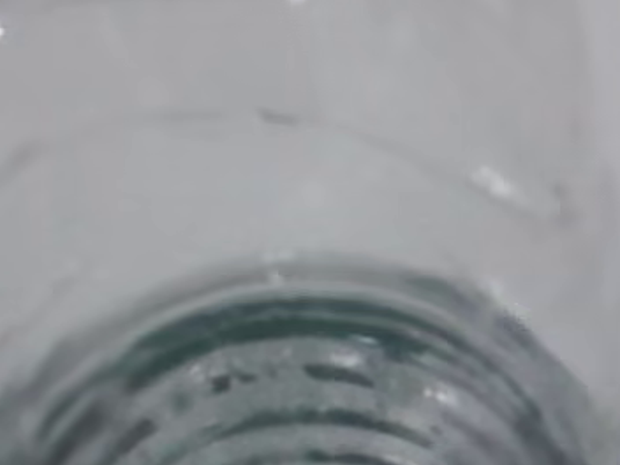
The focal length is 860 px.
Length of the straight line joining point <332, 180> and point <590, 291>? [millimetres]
approx. 89 millimeters
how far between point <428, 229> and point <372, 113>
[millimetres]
approx. 65 millimeters
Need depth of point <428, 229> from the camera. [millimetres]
approx. 248 millimeters
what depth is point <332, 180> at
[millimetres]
approx. 272 millimeters
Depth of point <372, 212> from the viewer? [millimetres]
approx. 257 millimeters
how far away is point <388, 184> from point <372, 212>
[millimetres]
approx. 15 millimeters
